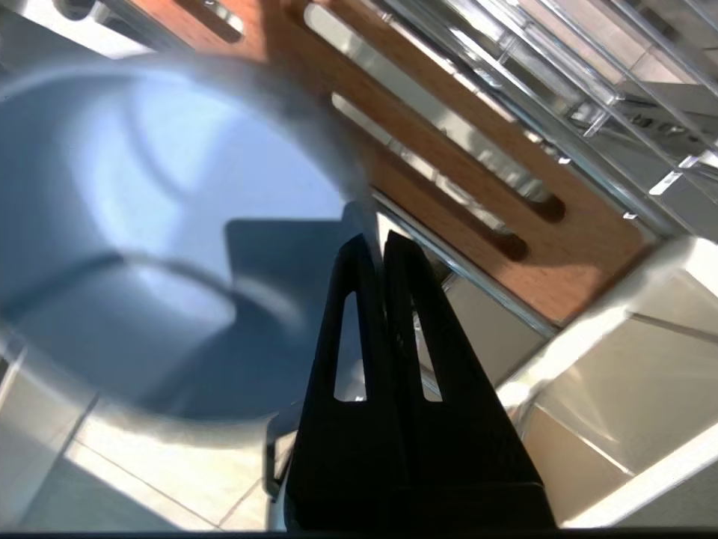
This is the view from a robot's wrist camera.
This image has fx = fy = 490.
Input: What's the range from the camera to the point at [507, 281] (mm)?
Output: 171 millimeters
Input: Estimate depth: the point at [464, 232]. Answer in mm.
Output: 167 millimeters
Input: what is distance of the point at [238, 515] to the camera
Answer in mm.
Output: 1040 millimeters
